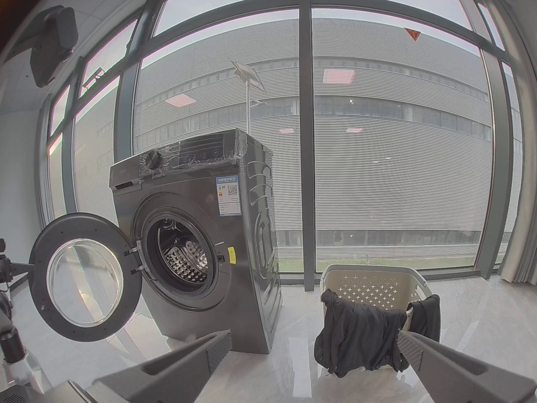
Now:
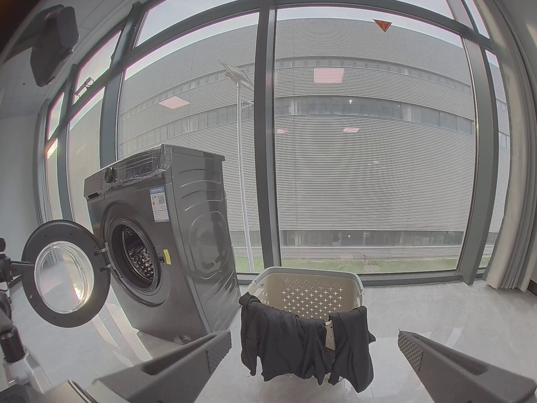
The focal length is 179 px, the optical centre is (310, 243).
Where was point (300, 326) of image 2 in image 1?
[385, 317]
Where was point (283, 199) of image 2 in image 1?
[321, 197]
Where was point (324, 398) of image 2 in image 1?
[391, 386]
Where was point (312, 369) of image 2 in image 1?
[387, 359]
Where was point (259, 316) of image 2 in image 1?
[347, 312]
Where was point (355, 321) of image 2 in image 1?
[433, 307]
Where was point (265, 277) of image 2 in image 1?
[327, 274]
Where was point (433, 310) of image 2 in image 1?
[460, 302]
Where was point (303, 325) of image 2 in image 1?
[388, 316]
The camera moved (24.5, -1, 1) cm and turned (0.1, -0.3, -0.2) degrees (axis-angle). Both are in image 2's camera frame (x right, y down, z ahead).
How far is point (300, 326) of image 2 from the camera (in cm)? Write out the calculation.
In image 1: (385, 317)
Lens distortion: too large to triangulate
Estimated depth: about 46.0 cm
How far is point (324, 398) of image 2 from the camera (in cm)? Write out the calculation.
In image 1: (391, 386)
Lens distortion: too large to triangulate
Estimated depth: about 50.1 cm
